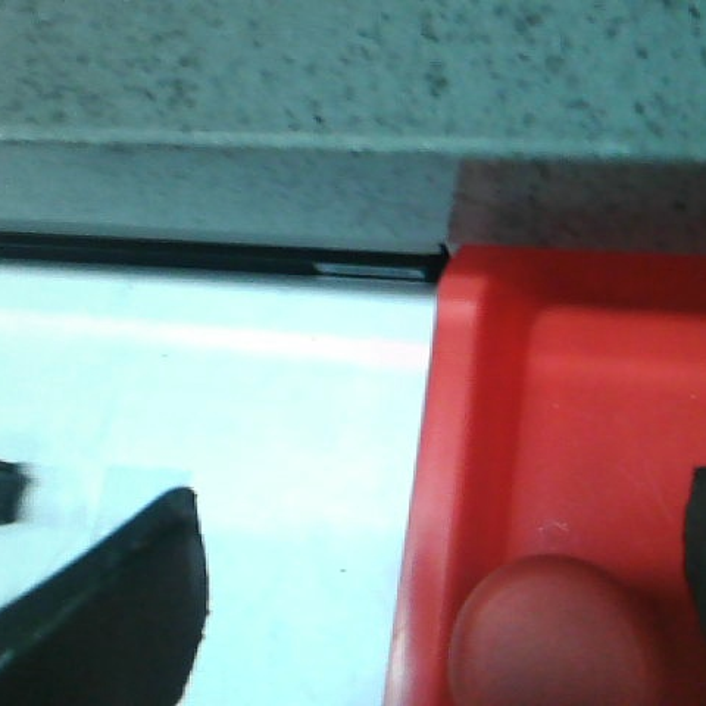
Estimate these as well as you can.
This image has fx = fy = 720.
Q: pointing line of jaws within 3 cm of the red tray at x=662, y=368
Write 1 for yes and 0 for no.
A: 0
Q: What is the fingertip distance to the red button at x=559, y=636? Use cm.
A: 3.1 cm
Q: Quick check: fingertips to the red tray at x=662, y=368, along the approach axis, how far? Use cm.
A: 10.4 cm
